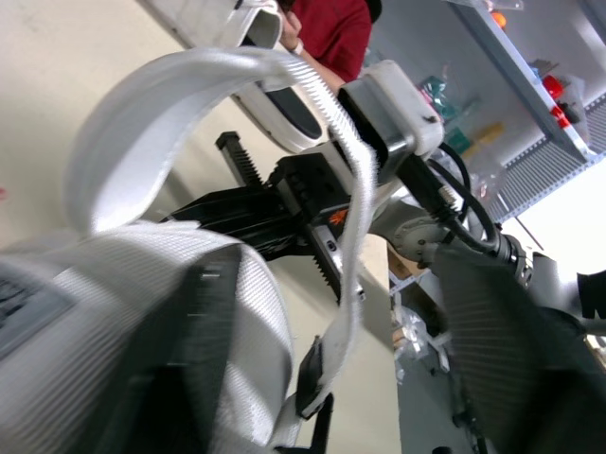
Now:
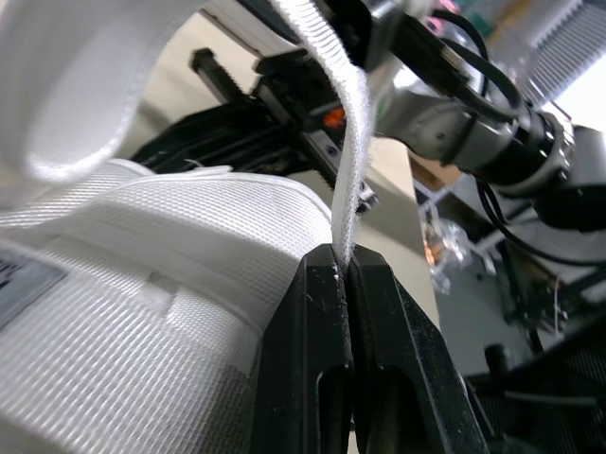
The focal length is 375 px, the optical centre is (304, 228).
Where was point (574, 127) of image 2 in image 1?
[534, 253]
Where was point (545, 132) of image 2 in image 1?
[511, 255]
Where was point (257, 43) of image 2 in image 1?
[270, 126]
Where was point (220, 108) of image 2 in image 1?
[239, 190]
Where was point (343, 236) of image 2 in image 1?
[345, 338]
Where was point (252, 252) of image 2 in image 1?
[263, 336]
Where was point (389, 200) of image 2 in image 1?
[366, 290]
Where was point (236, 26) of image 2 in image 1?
[254, 108]
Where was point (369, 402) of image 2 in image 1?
on the gripper
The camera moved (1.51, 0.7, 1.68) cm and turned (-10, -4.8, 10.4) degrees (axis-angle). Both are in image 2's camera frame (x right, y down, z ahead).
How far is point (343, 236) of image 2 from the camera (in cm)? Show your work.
Match in image 1: (345, 338)
Lens distortion: small
Without the rotation = (345, 338) rotated by (10, 4.8, -10.4) degrees = (388, 259)
Disparity in x = 388 - 343 = 45 px
Pixels from centre = 388 - 304 = 84 px
Depth = (focal length * move right - pixels from centre * move ahead) / disparity = (375 * 1.51 - 84 * 1.68) / 45 = (566.25 - 141.12) / 45 = 425.13 / 45 = 9.4 cm
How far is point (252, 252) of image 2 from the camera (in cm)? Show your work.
Match in image 1: (263, 336)
Lens distortion: small
Without the rotation = (263, 336) rotated by (10, 4.8, -10.4) degrees = (309, 270)
Disparity in x = 309 - 252 = 57 px
Pixels from centre = 309 - 304 = 5 px
Depth = (focal length * move right - pixels from centre * move ahead) / disparity = (375 * 1.51 - 5 * 1.68) / 57 = (566.25 - 8.4) / 57 = 557.85 / 57 = 9.8 cm
